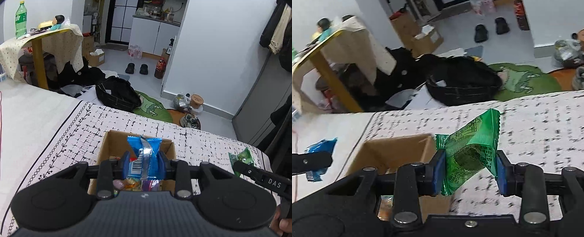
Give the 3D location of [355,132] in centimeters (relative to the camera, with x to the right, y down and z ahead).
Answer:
(-25.3, 4.6, 63.9)

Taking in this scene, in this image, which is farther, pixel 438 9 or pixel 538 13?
pixel 438 9

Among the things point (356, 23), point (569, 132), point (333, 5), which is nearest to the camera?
point (569, 132)

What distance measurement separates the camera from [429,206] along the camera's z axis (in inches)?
10.73

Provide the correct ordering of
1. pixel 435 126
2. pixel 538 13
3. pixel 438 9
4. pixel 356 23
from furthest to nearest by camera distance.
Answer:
pixel 438 9 → pixel 538 13 → pixel 356 23 → pixel 435 126

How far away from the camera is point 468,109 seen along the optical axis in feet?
1.513

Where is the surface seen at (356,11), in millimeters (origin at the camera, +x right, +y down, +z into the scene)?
(-677, -819, 1514)

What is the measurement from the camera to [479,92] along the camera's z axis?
1092 mm

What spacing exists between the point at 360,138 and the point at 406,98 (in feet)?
2.657

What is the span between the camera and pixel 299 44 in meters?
1.440

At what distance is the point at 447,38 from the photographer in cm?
211.3

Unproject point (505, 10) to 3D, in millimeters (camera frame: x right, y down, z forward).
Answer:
(679, -1128, 2001)

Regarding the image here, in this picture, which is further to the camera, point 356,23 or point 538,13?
point 538,13

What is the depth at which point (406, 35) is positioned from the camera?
6.359 feet

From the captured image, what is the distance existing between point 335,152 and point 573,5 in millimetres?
1309

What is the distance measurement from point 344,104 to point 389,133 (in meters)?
0.707

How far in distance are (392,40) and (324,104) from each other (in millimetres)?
797

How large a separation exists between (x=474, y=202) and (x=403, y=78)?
1.334 m

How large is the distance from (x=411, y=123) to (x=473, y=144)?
40.9 cm

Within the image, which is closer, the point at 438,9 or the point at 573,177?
the point at 573,177

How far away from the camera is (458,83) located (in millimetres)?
1104

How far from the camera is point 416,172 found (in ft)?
0.324

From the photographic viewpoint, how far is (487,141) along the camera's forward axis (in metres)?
0.128
